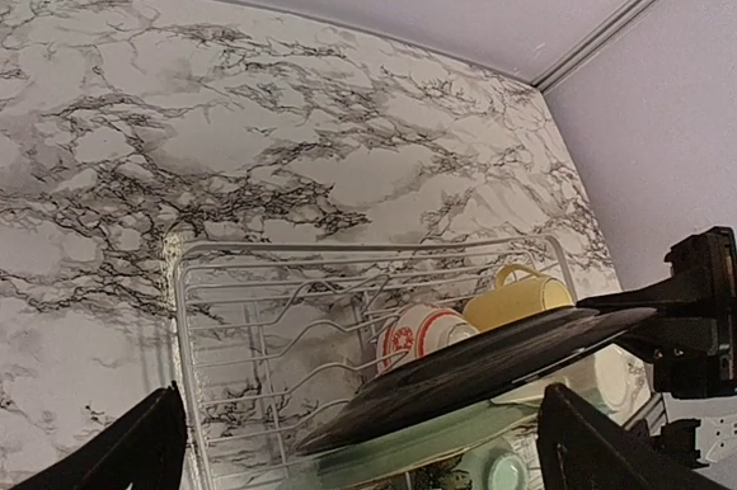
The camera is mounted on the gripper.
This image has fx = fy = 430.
Input: Judging by the picture, is the rack at [281, 321] right of the gripper or left of it?
Output: left
Input: With respect to the rack at [281, 321], is the yellow cup on the right or the left as seen in the photo?
Output: right
